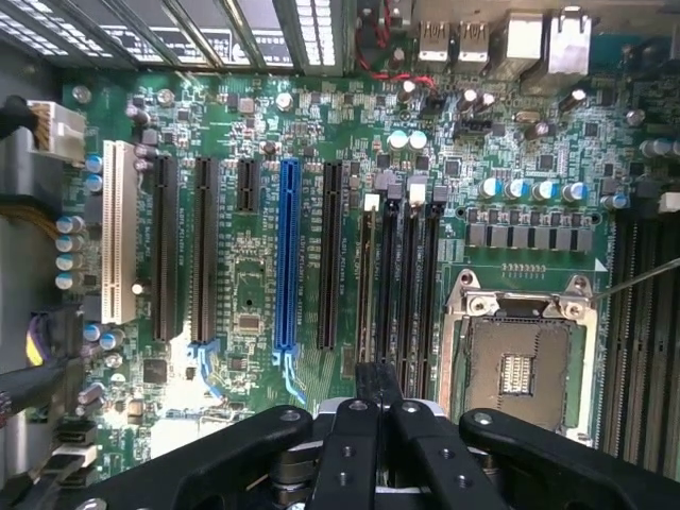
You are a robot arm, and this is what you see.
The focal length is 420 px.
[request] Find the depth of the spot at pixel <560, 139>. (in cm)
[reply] The spot at pixel <560, 139> is at a depth of 20.1 centimetres.
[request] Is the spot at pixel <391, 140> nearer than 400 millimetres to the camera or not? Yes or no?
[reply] Yes
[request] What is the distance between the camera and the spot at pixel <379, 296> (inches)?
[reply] From the lens, the spot at pixel <379, 296> is about 8.0 inches away.
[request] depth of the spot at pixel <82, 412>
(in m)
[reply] The range from the camera to the spot at pixel <82, 412> is 0.199 metres.
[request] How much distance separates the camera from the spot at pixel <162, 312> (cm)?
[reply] The spot at pixel <162, 312> is at a depth of 19.9 centimetres.
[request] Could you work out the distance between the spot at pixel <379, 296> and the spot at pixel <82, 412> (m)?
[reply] Straight-line distance, the spot at pixel <379, 296> to the spot at pixel <82, 412>: 0.154 metres.
